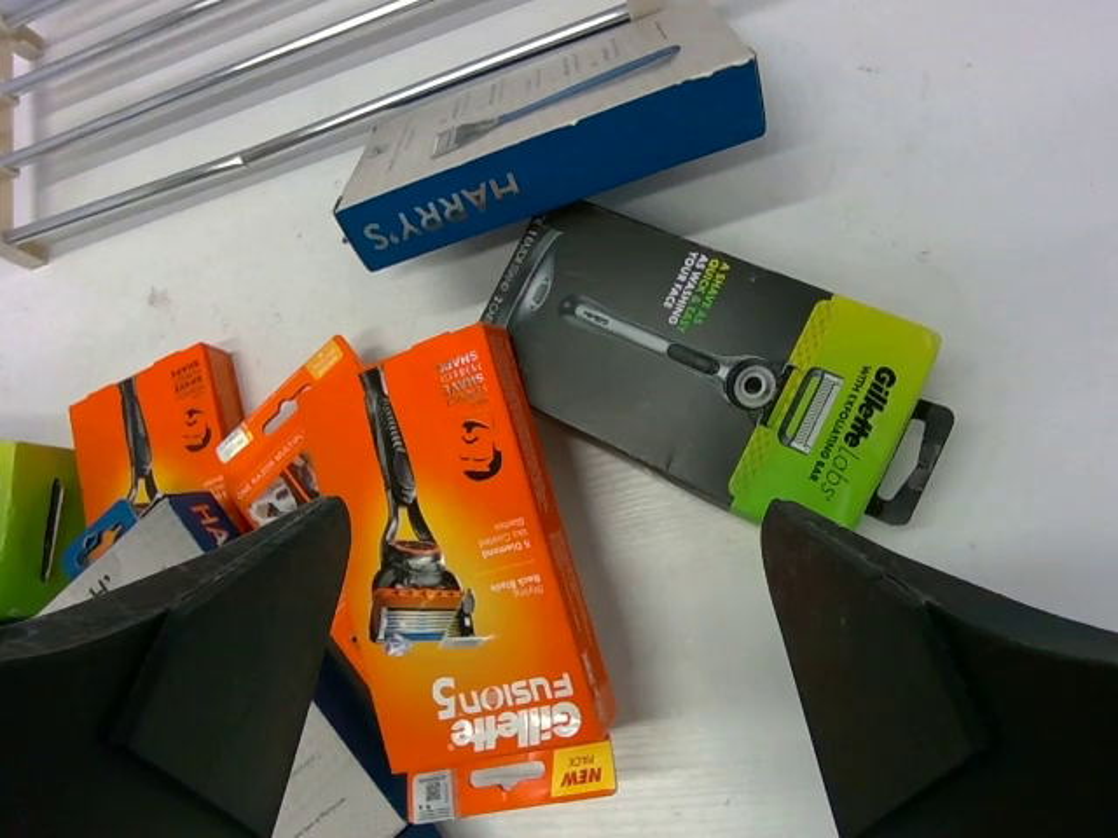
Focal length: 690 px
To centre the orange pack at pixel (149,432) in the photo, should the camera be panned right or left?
Left.
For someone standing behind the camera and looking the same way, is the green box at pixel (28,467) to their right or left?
Left.
